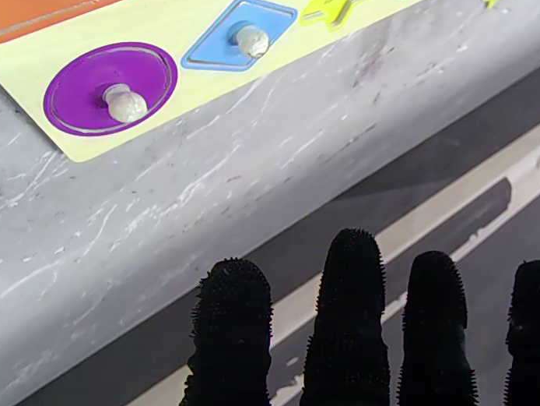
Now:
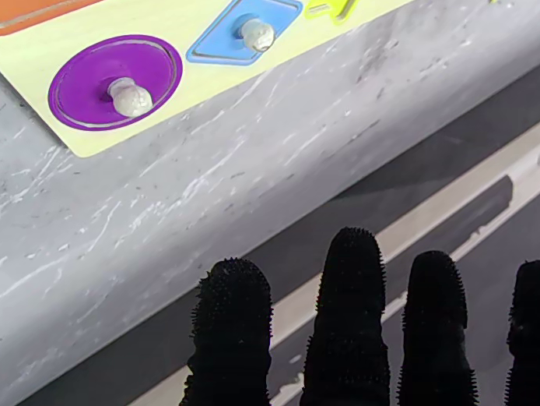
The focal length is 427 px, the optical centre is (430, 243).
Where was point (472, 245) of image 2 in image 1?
[471, 246]
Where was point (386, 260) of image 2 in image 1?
[385, 261]
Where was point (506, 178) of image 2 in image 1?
[504, 180]
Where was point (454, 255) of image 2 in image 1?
[454, 256]
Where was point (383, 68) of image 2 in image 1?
[379, 72]
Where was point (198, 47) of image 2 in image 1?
[193, 54]
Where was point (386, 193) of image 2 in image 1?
[383, 196]
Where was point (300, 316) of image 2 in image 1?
[300, 317]
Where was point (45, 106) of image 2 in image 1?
[40, 112]
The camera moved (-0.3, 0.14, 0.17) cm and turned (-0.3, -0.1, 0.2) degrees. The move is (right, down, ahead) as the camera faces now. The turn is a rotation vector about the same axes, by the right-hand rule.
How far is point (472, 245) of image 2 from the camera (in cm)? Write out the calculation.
In image 1: (471, 246)
Lens distortion: small
Without the rotation = (471, 246) rotated by (0.3, 0.1, -0.2) degrees = (472, 244)
Disparity in y = 244 − 245 = -1 px, too small to triangulate
Estimated depth ≈ 65.8 cm
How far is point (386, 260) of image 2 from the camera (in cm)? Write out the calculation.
In image 1: (385, 261)
Lens distortion: small
Without the rotation = (385, 261) rotated by (0.3, 0.1, -0.2) degrees = (386, 259)
Disparity in y = 259 − 260 = -1 px, too small to triangulate
Estimated depth ≈ 59.2 cm
